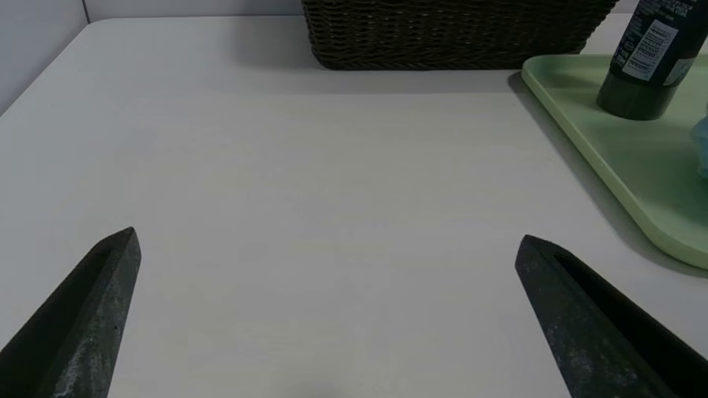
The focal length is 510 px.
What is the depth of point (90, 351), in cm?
8.7
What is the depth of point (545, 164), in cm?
33.2
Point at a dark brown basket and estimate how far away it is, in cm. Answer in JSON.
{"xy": [388, 20], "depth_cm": 41.1}
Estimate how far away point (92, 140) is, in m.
0.37
